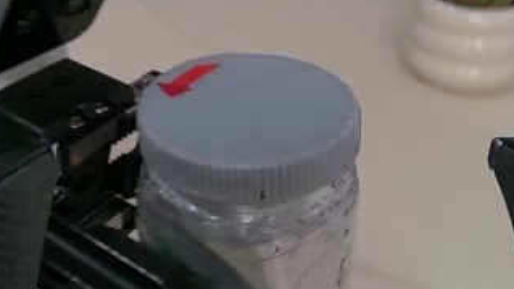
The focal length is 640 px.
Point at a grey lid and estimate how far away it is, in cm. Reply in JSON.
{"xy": [260, 128], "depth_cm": 13.3}
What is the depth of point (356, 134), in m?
0.137
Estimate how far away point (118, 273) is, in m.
0.147
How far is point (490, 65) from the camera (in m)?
0.524
